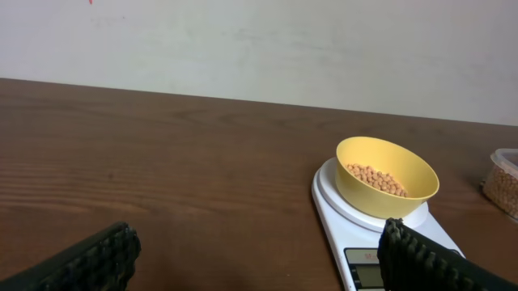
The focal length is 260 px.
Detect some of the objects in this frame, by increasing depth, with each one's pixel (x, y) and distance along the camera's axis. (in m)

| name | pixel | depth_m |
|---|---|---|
| white digital kitchen scale | [353, 235] | 0.289 |
| yellow bowl | [421, 182] | 0.319 |

